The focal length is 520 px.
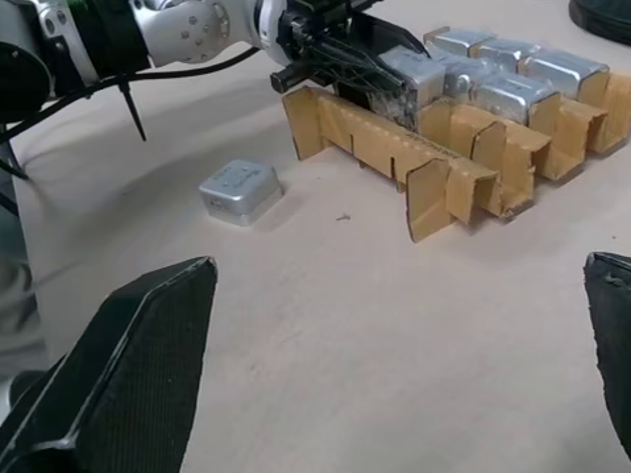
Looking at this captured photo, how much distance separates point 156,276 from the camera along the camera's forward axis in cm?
8.7

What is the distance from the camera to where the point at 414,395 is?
0.217m

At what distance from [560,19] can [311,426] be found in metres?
0.476

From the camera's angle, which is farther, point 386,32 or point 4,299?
point 4,299

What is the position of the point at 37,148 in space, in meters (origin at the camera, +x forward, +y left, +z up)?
(0.521, 0.270, 0.086)

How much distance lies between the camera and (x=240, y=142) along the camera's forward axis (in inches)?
17.02

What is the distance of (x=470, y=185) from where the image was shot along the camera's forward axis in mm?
263

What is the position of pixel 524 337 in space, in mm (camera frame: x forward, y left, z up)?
(225, -93, -45)

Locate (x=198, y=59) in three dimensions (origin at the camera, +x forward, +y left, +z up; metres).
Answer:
(0.403, 0.089, 0.135)

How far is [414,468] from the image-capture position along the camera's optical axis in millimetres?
192

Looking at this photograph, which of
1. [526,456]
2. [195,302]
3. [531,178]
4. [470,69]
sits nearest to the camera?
[195,302]

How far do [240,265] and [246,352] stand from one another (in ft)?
0.223

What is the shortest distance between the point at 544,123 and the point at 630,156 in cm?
6.7

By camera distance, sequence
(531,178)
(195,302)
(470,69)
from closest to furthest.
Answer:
(195,302) → (531,178) → (470,69)

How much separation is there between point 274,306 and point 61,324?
128mm

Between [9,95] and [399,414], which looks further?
[9,95]

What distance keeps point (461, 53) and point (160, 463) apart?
370 millimetres

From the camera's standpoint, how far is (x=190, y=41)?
38.8cm

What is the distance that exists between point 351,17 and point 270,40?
60 millimetres

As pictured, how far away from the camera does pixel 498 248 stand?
274 millimetres

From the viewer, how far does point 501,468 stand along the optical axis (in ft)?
0.605

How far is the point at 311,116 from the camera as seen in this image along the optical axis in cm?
37.9

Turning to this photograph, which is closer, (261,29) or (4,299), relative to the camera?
(261,29)
